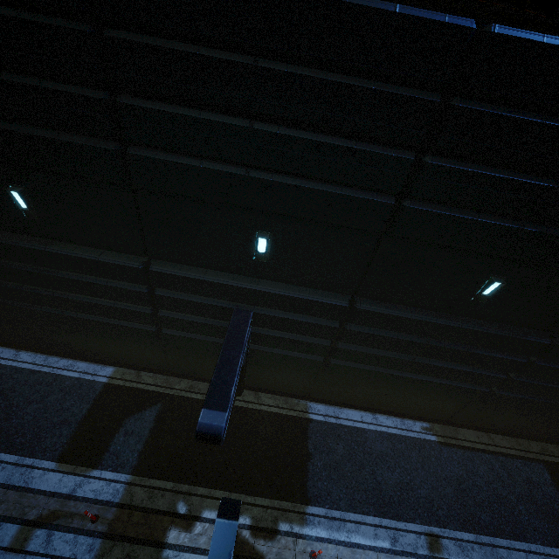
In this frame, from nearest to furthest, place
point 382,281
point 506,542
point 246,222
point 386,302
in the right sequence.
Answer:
point 246,222 < point 382,281 < point 386,302 < point 506,542

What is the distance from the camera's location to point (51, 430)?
9.64 metres

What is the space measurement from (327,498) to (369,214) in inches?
368

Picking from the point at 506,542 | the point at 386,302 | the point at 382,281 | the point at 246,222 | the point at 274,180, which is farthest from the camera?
the point at 506,542

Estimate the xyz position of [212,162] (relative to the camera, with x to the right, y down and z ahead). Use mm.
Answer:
(-1416, -2489, 5922)

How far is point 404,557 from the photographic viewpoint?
852cm

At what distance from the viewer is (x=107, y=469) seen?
9055mm

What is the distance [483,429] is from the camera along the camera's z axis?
12.1m

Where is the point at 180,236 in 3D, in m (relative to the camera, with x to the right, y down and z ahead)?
(-2.60, -1.13, 7.32)

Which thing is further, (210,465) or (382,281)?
(210,465)

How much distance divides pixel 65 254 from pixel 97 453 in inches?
263

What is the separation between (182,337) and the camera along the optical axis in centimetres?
979

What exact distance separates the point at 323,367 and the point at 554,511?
32.0 feet

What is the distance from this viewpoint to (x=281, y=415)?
11203mm

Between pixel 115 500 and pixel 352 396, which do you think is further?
pixel 352 396

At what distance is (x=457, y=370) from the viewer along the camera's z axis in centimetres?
937

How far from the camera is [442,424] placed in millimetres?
11922

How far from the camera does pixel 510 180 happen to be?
17.8 feet

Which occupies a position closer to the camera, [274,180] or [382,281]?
[274,180]

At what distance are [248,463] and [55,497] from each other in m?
5.81

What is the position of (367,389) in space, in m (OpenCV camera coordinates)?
(3.47, 4.33, 11.05)

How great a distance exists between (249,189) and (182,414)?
29.4 ft

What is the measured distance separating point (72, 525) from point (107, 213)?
886cm
